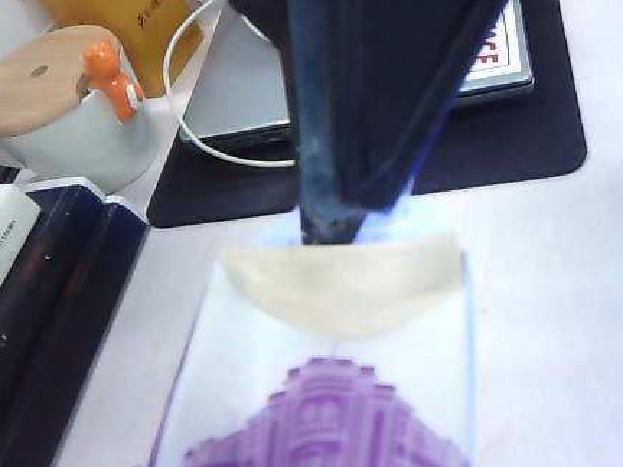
<question>how far away is the beige tissue near (342,286) from the black mat near (528,140)
Tell me briefly.</question>
<answer>279 millimeters or so.</answer>
<question>Compared with the packet near (328,459), is the surface at (107,466) closer to the camera?</question>
<answer>No.</answer>
<question>Find the depth of the surface at (284,425). Tell me briefly.</question>
<answer>96 millimeters, roughly.</answer>
